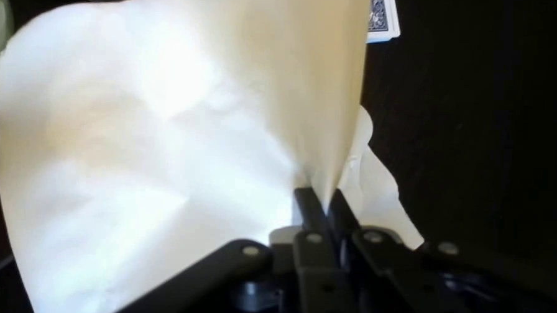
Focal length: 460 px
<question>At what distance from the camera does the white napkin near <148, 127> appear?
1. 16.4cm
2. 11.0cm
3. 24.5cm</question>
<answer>1</answer>
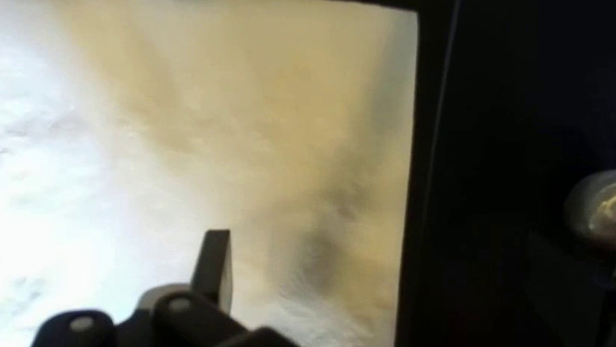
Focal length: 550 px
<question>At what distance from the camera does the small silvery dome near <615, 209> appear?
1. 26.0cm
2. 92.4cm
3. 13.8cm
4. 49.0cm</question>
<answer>1</answer>
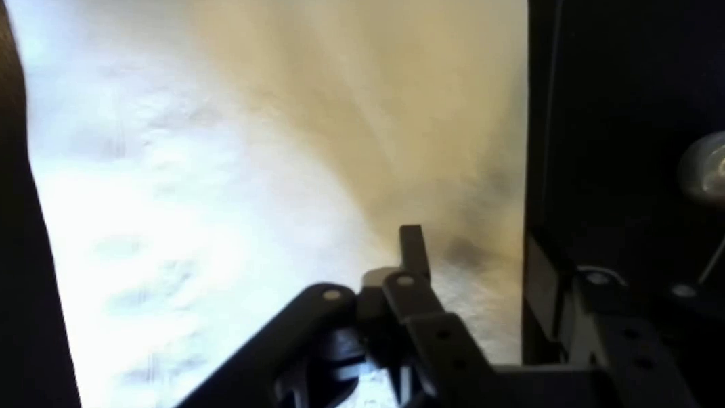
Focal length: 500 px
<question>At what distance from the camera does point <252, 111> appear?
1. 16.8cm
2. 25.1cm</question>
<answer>1</answer>
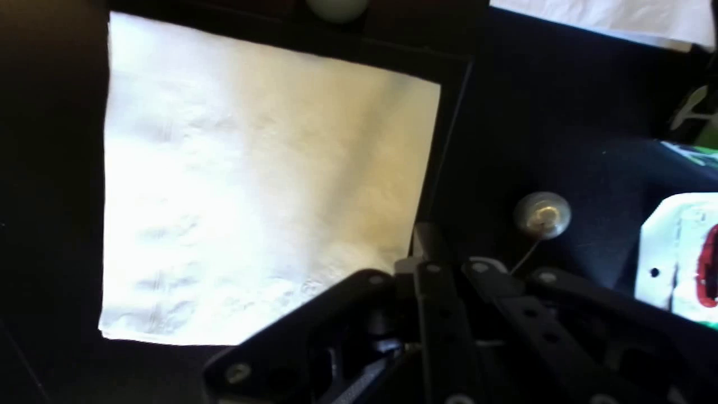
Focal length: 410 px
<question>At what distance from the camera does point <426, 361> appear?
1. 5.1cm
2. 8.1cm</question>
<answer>2</answer>
